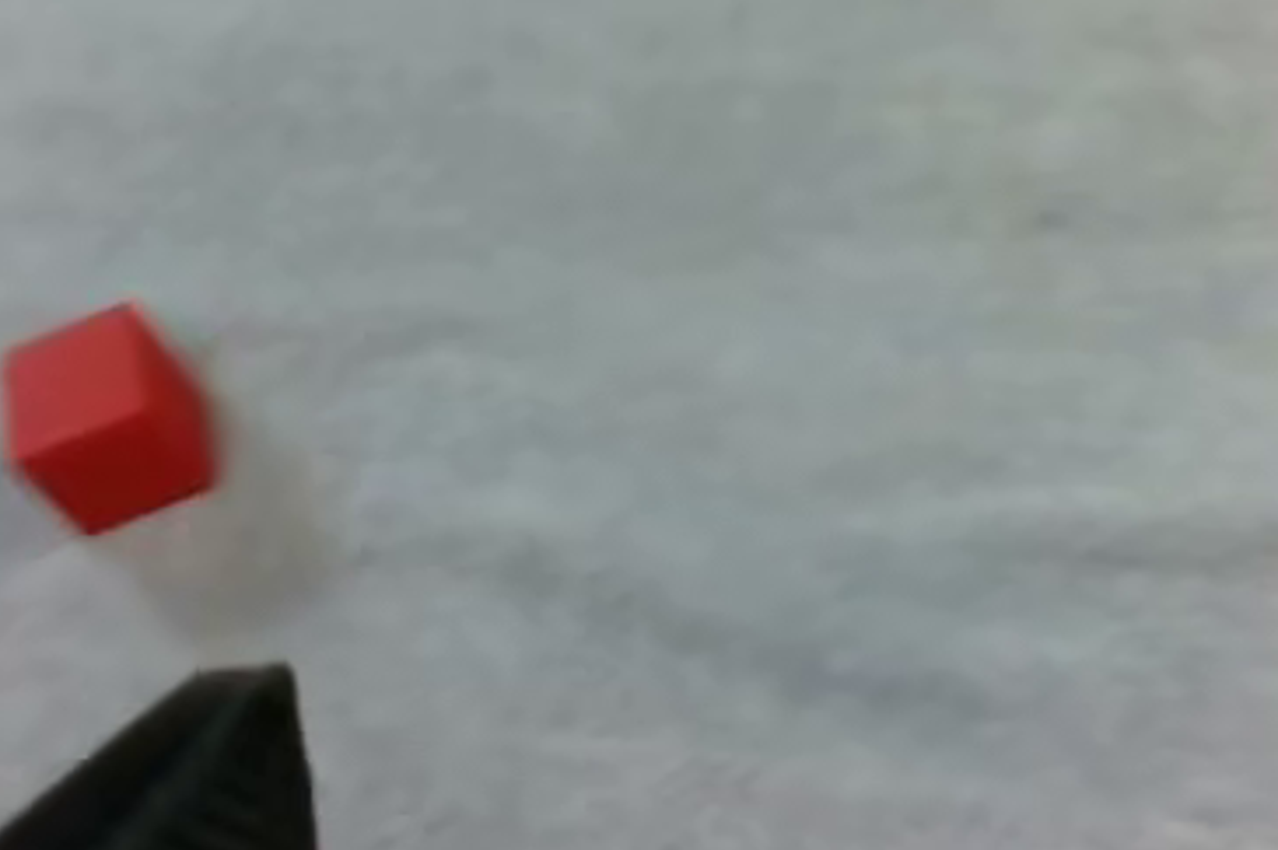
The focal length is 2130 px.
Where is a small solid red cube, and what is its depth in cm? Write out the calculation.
Location: (110, 435)
Edge pixels: (65, 326), (140, 514)
Span in the image = √((140 - 65)² + (514 - 326)²) = 202 px
True span ≈ 5.4 cm
Distance from the camera = focal length · true span / span in the image = 2130 · 5.4 / 202 = 56.9 cm
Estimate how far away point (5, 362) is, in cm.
56.9
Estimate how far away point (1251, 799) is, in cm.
46.0
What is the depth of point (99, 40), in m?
0.678
